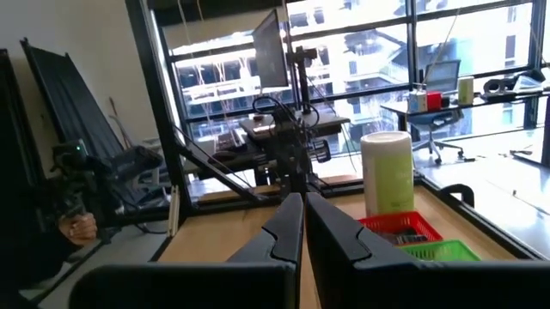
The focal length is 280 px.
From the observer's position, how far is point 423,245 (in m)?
0.474

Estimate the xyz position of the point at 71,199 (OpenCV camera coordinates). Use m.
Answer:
(-0.515, 0.110, 0.678)

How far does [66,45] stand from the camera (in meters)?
2.826

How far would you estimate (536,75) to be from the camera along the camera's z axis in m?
2.600

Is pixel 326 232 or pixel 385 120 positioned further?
pixel 385 120

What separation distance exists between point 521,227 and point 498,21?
8.432ft

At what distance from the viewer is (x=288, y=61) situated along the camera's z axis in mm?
1465

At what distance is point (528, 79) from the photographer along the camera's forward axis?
2.563 metres

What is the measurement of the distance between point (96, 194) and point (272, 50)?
3.591 ft

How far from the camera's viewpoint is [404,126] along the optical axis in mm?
2650

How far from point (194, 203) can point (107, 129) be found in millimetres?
2603

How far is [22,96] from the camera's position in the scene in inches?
89.41

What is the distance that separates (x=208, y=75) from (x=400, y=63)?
92.81 inches

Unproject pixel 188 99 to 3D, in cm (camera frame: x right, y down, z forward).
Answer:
(-116.1, -69.1, 350.1)

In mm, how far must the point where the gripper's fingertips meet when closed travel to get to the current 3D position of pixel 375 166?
509

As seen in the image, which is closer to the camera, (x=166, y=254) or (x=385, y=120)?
(x=166, y=254)

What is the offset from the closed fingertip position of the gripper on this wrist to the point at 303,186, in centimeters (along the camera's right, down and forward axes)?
(5.8, 7.7, 72.7)

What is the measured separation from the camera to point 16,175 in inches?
83.23

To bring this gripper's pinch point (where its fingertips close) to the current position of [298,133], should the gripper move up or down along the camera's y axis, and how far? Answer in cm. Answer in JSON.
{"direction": "up", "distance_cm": 7.2}

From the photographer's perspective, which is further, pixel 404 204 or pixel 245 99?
pixel 245 99

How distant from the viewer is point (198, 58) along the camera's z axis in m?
3.352

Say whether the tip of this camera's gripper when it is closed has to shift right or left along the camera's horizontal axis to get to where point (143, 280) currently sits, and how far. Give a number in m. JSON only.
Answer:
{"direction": "left", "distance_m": 0.028}

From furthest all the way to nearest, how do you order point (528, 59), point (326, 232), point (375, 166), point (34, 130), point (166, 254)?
point (528, 59)
point (34, 130)
point (166, 254)
point (375, 166)
point (326, 232)

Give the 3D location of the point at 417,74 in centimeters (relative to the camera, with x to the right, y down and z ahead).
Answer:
(167.6, -99.2, 340.6)

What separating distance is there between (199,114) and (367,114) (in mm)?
2132

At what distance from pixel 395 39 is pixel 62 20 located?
3.688m

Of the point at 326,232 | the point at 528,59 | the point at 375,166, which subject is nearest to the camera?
the point at 326,232
